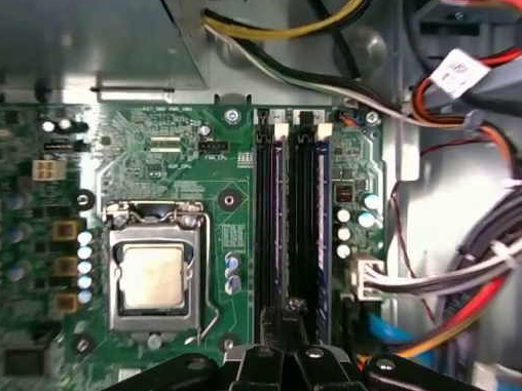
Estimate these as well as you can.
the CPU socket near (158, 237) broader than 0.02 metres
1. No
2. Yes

2. Yes

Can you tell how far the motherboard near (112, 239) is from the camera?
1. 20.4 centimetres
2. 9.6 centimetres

1. 20.4 centimetres

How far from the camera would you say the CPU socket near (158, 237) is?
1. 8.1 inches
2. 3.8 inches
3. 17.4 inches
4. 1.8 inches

1. 8.1 inches

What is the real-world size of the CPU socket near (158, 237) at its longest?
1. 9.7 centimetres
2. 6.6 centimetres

2. 6.6 centimetres

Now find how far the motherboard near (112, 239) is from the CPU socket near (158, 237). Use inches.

0.9 inches

